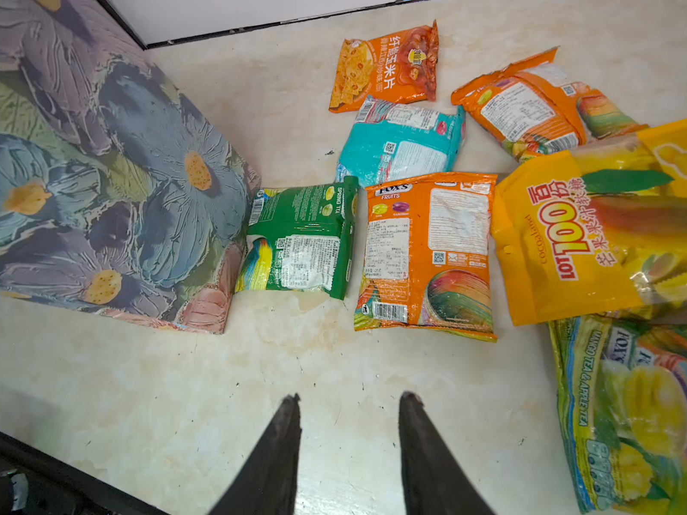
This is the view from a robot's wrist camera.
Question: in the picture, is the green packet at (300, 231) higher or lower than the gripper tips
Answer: The green packet at (300, 231) is higher in the picture.

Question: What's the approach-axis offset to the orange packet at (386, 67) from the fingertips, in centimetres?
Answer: For the fingertips to be even with the orange packet at (386, 67), the arm must advance 41.1 centimetres.

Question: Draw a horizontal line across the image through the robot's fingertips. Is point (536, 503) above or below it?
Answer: Point (536, 503) appears below the robot's fingertips in the image.

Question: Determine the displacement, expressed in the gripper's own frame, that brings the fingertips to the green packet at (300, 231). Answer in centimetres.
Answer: The hand-frame displacement from the fingertips to the green packet at (300, 231) is 5.0 centimetres left, 4.8 centimetres down and 23.8 centimetres forward.

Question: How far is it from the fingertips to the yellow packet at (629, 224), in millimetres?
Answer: The straight-line distance between the gripper tips and the yellow packet at (629, 224) is 259 millimetres.

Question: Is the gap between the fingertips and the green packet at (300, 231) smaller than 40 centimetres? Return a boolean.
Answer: true

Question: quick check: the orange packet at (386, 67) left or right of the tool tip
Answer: Relative to my fingers, the orange packet at (386, 67) is on my right.

